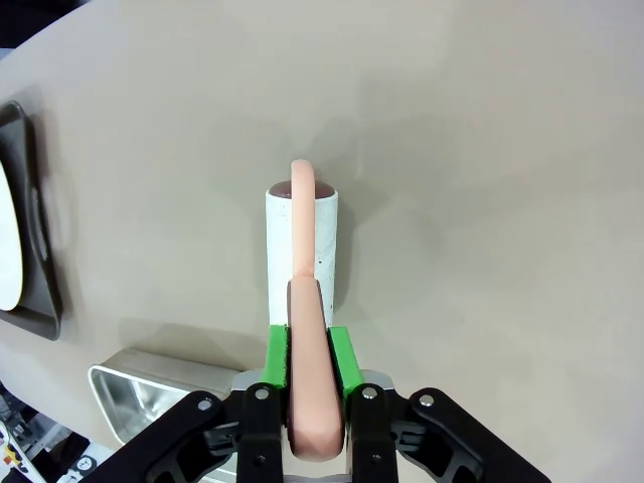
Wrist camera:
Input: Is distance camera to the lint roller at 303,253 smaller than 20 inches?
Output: yep
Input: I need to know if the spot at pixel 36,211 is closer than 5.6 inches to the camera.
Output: nope
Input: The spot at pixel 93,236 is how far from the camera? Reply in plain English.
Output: It's about 12.5 inches away.
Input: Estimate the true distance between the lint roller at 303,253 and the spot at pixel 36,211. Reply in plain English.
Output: Roughly 13.7 inches in a straight line.
